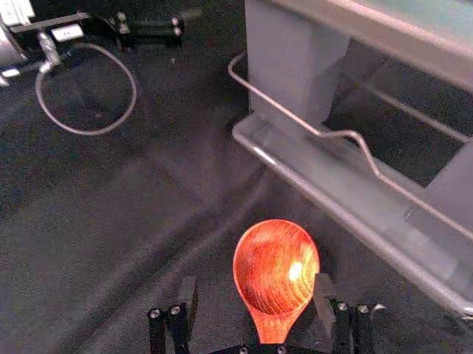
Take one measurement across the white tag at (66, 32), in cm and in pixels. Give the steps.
Real size ≈ 2.2 cm
Edge pixels: (54, 36), (82, 29)
Apparent size = √((82 - 54)² + (36 - 29)²) = 29 px
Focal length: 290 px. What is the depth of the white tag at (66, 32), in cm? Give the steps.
Depth = focal length × real size / apparent size = 290 × 2.2 / 29 = 22.0 cm
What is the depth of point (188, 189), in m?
0.272
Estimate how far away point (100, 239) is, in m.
0.259
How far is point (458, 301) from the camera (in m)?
0.191
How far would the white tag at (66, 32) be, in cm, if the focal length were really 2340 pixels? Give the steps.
Depth = focal length × real size / apparent size = 2340 × 2.2 / 29 = 177.5 cm
